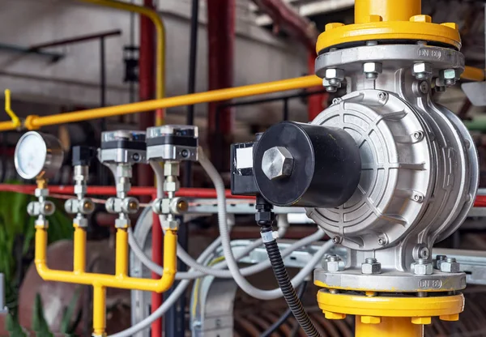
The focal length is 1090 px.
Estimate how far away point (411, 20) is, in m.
1.381
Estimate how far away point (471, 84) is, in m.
1.708
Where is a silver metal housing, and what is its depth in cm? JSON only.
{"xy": [399, 166], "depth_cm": 133.8}
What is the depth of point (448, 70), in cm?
141.1
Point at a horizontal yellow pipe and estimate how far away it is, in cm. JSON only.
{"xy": [170, 102], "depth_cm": 184.6}
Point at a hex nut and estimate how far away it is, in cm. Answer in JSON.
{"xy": [277, 163], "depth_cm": 133.4}
